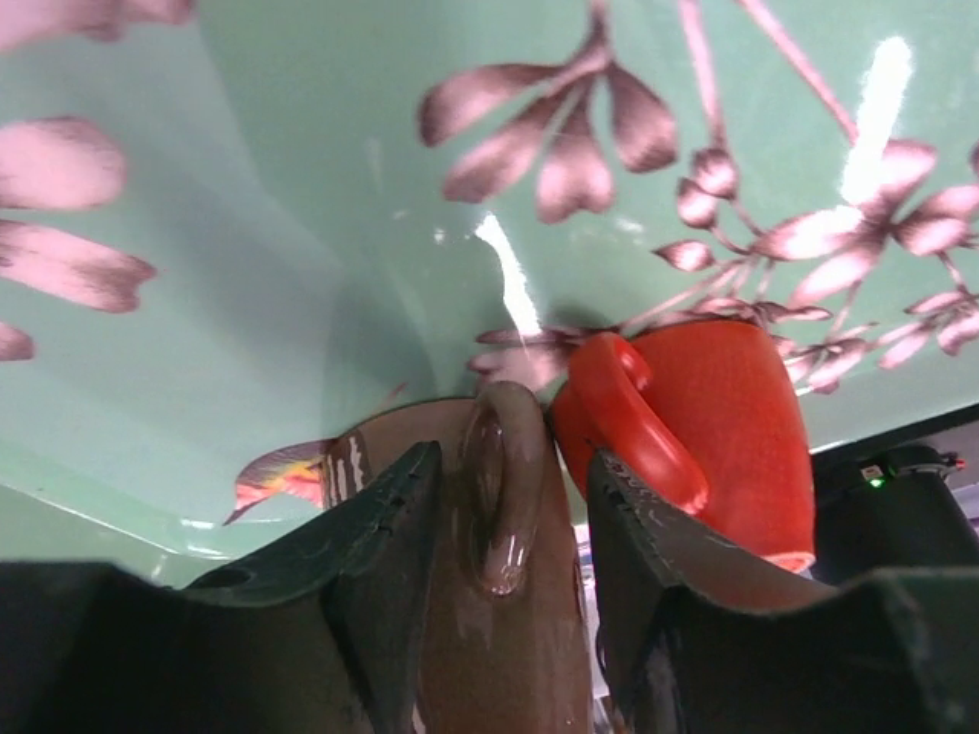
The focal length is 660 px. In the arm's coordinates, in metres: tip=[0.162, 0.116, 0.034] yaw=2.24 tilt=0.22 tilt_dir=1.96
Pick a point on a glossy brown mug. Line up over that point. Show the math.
Glossy brown mug: pixel (497, 612)
Going straight down, the gripper lands at: (512, 457)
Gap right in the image ≈ -0.010 m
Gap up in the image ≈ -0.009 m
Image right, in the arm's axes = (cos(yaw), sin(yaw)) = (cos(2.24), sin(2.24)) = (-0.620, 0.784)
Image up, in the arm's axes = (-sin(yaw), cos(yaw)) = (-0.784, -0.620)
Move = gap right × image right + gap up × image up = -0.010 × (-0.620, 0.784) + (-0.009) × (-0.784, -0.620) = (0.013, -0.002) m
Goal = tip + move = (0.162, 0.116) + (0.013, -0.002) = (0.175, 0.114) m
Length of the move = √(0.013² + (-0.002)²) = 0.013 m
Lined up to begin with (within 0.02 m)? 0.013 < 0.02, so yes
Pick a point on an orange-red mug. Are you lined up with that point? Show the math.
Orange-red mug: pixel (727, 428)
Going straight down, the gripper lands at: (512, 457)
Gap right in the image ≈ 0.049 m
Gap up in the image ≈ 0.003 m
Image right, in the arm's axes = (cos(yaw), sin(yaw)) = (cos(2.24), sin(2.24)) = (-0.620, 0.784)
Image up, in the arm's axes = (-sin(yaw), cos(yaw)) = (-0.784, -0.620)
Move = gap right × image right + gap up × image up = 0.049 × (-0.620, 0.784) + 0.003 × (-0.784, -0.620) = (-0.033, 0.037) m
Goal = tip + move = (0.162, 0.116) + (-0.033, 0.037) = (0.129, 0.153) m
Length of the move = √((-0.033)² + 0.037²) = 0.050 m
Lined up (within 0.02 m)? 0.050 ≥ 0.02, so no
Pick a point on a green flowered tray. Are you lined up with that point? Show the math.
Green flowered tray: pixel (253, 230)
Going straight down, the gripper lands at: (512, 457)
Gap right in the image ≈ -0.040 m
Gap up in the image ≈ 0.057 m
Image right, in the arm's axes = (cos(yaw), sin(yaw)) = (cos(2.24), sin(2.24)) = (-0.620, 0.784)
Image up, in the arm's axes = (-sin(yaw), cos(yaw)) = (-0.784, -0.620)
Move = gap right × image right + gap up × image up = -0.040 × (-0.620, 0.784) + 0.057 × (-0.784, -0.620) = (-0.020, -0.067) m
Goal = tip + move = (0.162, 0.116) + (-0.020, -0.067) = (0.142, 0.049) m
Length of the move = √((-0.020)² + (-0.067)²) = 0.070 m
Lined up (within 0.02 m)? 0.070 ≥ 0.02, so no
